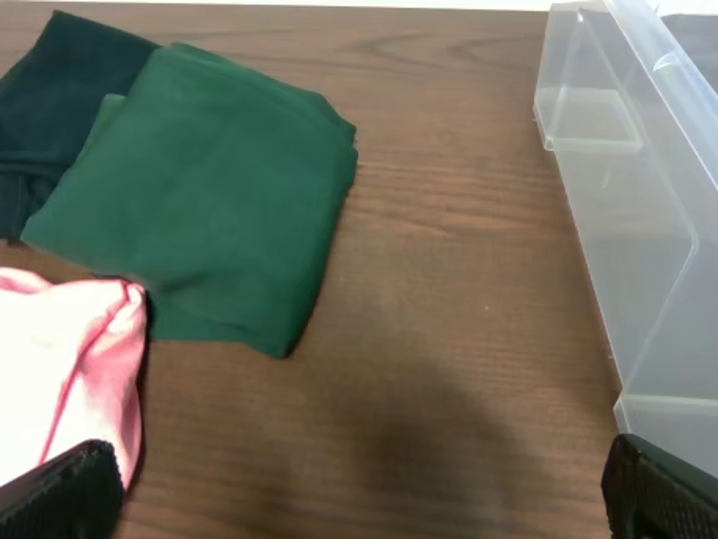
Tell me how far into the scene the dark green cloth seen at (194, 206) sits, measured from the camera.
~23.8 cm.

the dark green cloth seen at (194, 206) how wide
~12.4 cm.

